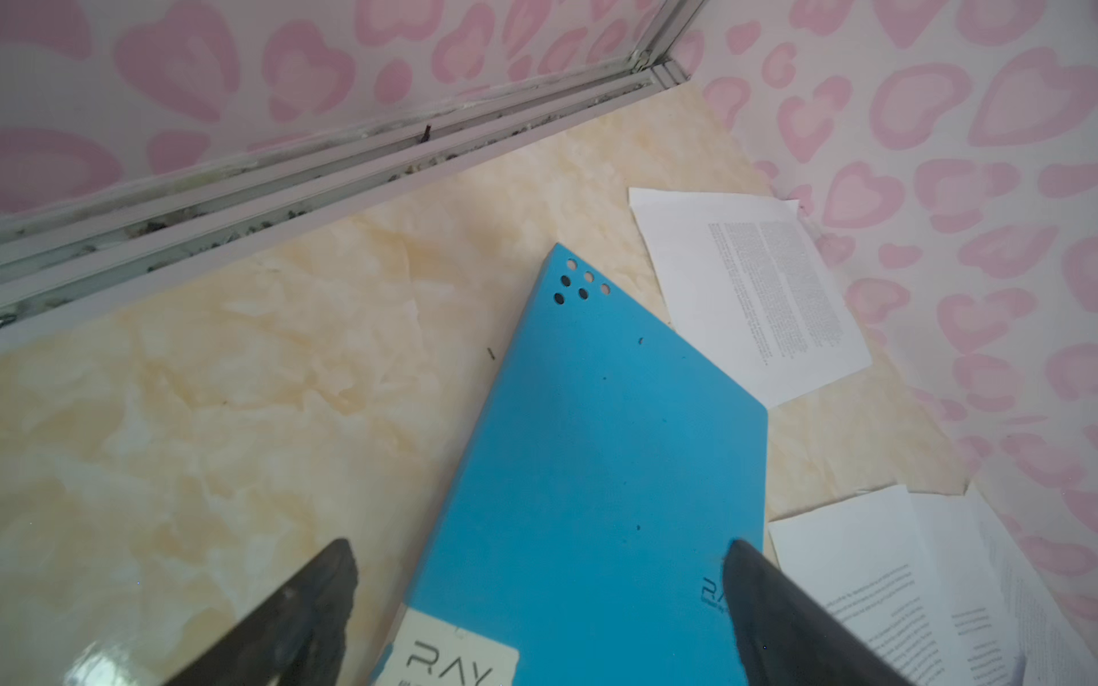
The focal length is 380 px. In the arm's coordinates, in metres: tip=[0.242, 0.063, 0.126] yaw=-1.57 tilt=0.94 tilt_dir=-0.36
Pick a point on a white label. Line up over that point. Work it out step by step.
White label: at (440, 653)
Where the gripper would land: (434, 538)
Gap right in the picture ~ 0.007 m
Gap up in the picture ~ -0.043 m
Picture right, in the arm's axes = (cos(yaw), sin(yaw)) = (cos(-1.57), sin(-1.57)) = (0.001, -1.000)
Picture up, in the arm's axes = (-sin(yaw), cos(yaw)) = (1.000, 0.001)
Move = gap right * picture right + gap up * picture up = 0.007 * (0.001, -1.000) + (-0.043) * (1.000, 0.001) = (-0.043, -0.007) m
New position = tip + move = (0.242, 0.063) + (-0.043, -0.007) = (0.199, 0.056) m
Length of the move = sqrt((-0.043)**2 + (-0.007)**2) = 0.044 m
Lined up already (within 0.02 m)? 0.044 >= 0.02, so no
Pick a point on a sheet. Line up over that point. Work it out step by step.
Sheet: at (752, 298)
Where the gripper would land: (434, 538)
Gap right in the picture ~ 0.298 m
Gap up in the picture ~ 0.191 m
Picture right, in the arm's axes = (cos(yaw), sin(yaw)) = (cos(-1.57), sin(-1.57)) = (0.001, -1.000)
Picture up, in the arm's axes = (-sin(yaw), cos(yaw)) = (1.000, 0.001)
Move = gap right * picture right + gap up * picture up = 0.298 * (0.001, -1.000) + 0.191 * (1.000, 0.001) = (0.191, -0.298) m
New position = tip + move = (0.242, 0.063) + (0.191, -0.298) = (0.433, -0.235) m
Length of the move = sqrt(0.191**2 + (-0.298)**2) = 0.354 m
Lined up already (within 0.02 m)? 0.354 >= 0.02, so no
